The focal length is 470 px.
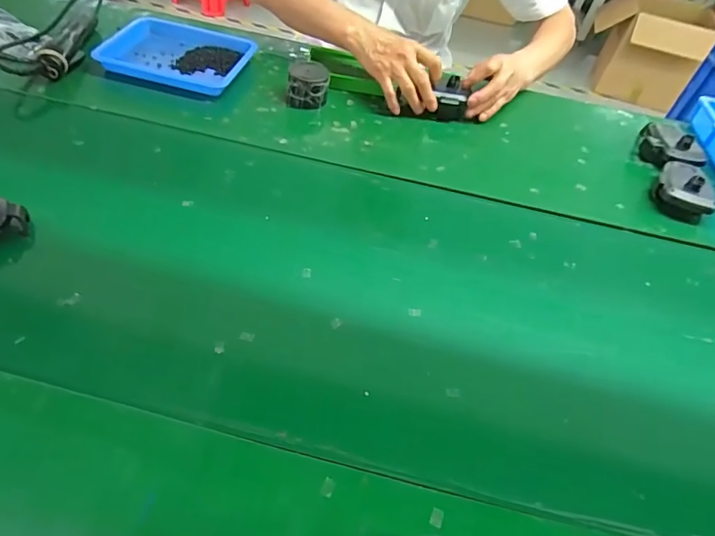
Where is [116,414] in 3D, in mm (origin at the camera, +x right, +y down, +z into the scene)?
(-182, 110, 344)

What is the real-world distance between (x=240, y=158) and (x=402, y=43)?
309 mm

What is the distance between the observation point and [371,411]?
406 millimetres

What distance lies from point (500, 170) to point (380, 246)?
0.828 feet

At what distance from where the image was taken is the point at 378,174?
641 millimetres

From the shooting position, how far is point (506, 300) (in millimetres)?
521

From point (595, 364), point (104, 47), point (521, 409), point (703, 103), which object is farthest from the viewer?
point (703, 103)

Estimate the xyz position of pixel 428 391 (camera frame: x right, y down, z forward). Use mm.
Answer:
(63, 111, 429)

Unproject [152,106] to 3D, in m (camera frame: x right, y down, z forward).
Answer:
(-0.297, -0.233, 0.663)

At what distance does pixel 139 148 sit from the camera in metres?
0.587

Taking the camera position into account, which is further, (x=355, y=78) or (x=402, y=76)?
(x=355, y=78)

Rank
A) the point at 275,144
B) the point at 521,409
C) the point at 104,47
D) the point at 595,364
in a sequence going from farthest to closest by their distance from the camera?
the point at 104,47 → the point at 275,144 → the point at 595,364 → the point at 521,409

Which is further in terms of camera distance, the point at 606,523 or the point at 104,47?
the point at 104,47

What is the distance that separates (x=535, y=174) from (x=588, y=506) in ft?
1.479

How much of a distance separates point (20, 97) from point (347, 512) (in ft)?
2.407

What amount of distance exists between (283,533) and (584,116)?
2.587 feet

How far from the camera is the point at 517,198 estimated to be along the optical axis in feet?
2.148

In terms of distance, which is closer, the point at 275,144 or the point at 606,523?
the point at 606,523

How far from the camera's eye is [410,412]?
411 millimetres

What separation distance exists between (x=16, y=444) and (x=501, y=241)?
0.526 meters

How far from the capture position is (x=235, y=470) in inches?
13.49

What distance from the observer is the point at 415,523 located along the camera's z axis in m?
0.344

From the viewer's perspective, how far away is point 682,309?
55.6 cm
